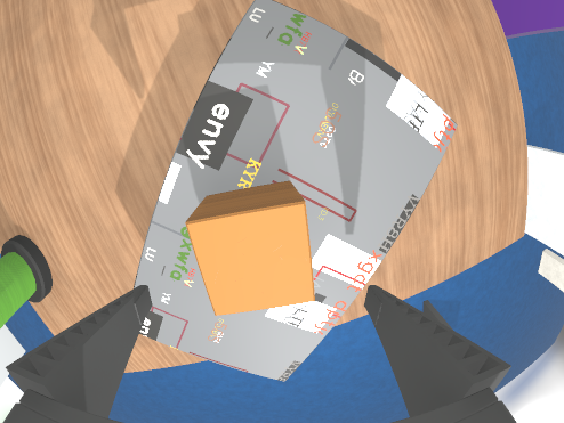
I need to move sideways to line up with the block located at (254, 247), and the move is 0.1 cm left.
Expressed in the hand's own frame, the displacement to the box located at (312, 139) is 2.6 cm right, 7.0 cm up and 2.3 cm forward.
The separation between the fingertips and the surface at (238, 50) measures 11.5 cm.
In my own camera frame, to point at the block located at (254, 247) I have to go up.
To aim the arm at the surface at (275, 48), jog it 0.8 cm right and 11.4 cm up.
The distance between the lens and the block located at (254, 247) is 8.6 cm.
